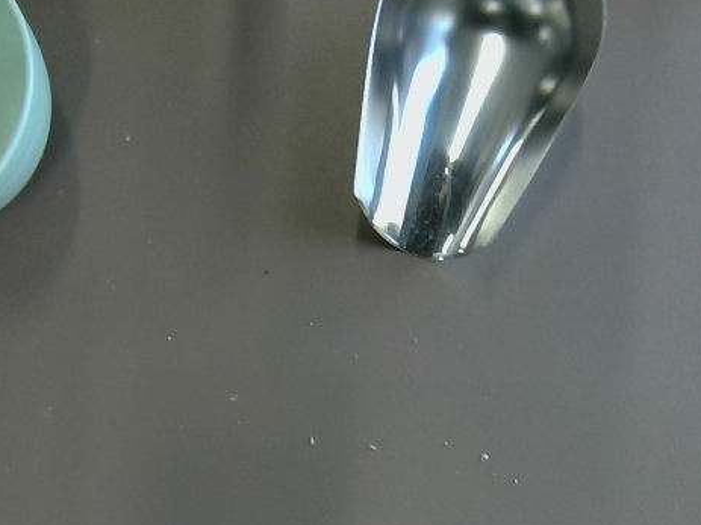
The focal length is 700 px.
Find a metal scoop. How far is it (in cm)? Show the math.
Pixel: (477, 71)
Edge pixels: (364, 106), (558, 128)
Size in the image = sqrt((558 - 364)^2 + (128 - 106)^2) = 195 px
Actual size: about 8.5 cm
Distance = focal length * actual size / size in the image = 700 * 8.5 / 195 = 30.5 cm
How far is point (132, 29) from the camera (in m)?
0.351
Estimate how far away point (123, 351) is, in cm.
33.8
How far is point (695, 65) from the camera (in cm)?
32.9
